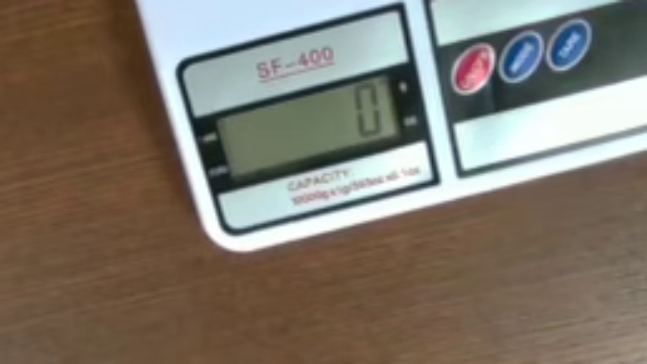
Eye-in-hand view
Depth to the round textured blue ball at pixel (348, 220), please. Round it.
not in view
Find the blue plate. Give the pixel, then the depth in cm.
not in view
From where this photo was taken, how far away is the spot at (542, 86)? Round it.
about 25 centimeters
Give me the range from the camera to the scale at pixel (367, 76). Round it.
about 24 centimeters
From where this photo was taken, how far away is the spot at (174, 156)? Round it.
about 26 centimeters
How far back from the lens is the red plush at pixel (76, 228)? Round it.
no red plush visible
